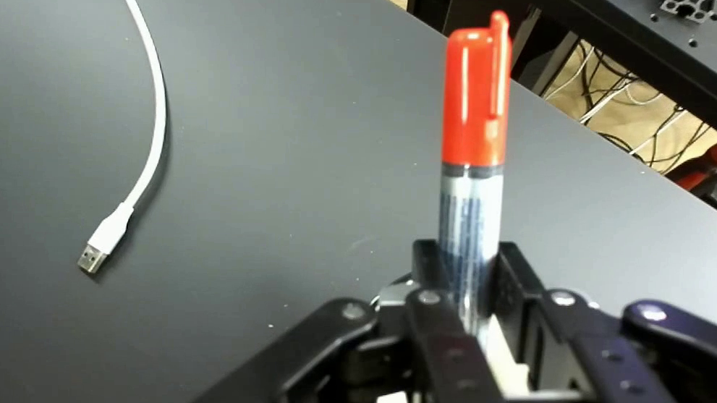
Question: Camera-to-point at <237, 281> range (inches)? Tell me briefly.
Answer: That's 11.4 inches.

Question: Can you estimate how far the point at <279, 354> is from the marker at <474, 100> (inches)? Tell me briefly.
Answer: 3.3 inches or so.

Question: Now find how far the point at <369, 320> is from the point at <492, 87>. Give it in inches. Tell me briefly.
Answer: Somewhere around 2.8 inches.

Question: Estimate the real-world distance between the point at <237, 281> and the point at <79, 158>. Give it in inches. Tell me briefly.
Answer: About 4.7 inches.

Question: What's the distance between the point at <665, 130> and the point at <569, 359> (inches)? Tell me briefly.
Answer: About 51.6 inches, straight-line.

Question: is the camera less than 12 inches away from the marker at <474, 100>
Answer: yes

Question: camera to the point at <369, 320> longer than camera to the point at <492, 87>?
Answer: no

